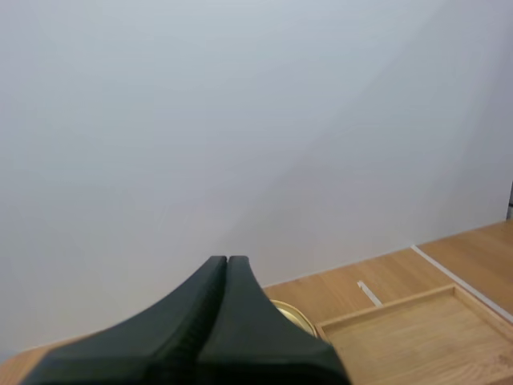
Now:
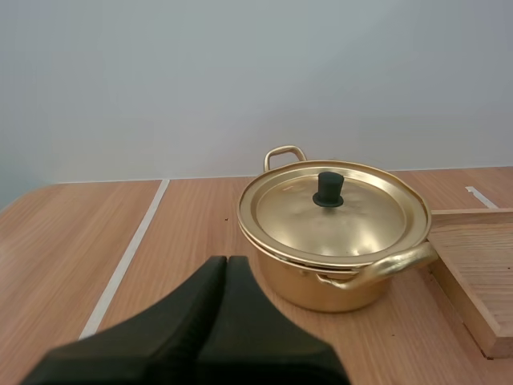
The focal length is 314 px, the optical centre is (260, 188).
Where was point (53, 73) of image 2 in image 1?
[19, 264]
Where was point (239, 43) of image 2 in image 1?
[172, 217]
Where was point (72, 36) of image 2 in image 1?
[36, 236]
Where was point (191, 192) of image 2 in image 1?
hidden
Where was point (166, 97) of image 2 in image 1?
[119, 263]
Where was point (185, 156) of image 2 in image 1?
[141, 301]
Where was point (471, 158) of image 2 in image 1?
[359, 255]
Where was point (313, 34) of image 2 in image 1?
[225, 202]
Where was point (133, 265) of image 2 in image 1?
out of view
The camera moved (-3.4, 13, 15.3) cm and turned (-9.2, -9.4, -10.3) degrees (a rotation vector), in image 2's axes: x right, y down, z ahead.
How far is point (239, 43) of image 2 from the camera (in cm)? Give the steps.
In image 1: (172, 217)
Lens distortion: small
Without the rotation = (172, 217) rotated by (9.2, 9.4, 10.3) degrees = (226, 155)
Parallax in y = 155 - 43 = 112 px
Pixels from centre = 155 - 188 = -33 px
Depth = (focal length * move down - pixels from centre * move ahead) / parallax = (314 * 13 - (-33) * 15.3) / 112 = (4082 - (-504.9)) / 112 = 4586.9 / 112 = 41.0 cm
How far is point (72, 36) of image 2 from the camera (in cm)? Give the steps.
In image 1: (36, 236)
Lens distortion: small
Without the rotation = (36, 236) rotated by (9.2, 9.4, 10.3) degrees = (106, 151)
Parallax in y = 151 - 36 = 115 px
Pixels from centre = 151 - 188 = -37 px
Depth = (focal length * move down - pixels from centre * move ahead) / parallax = (314 * 13 - (-37) * 15.3) / 115 = (4082 - (-566.1)) / 115 = 4648.1 / 115 = 40.4 cm
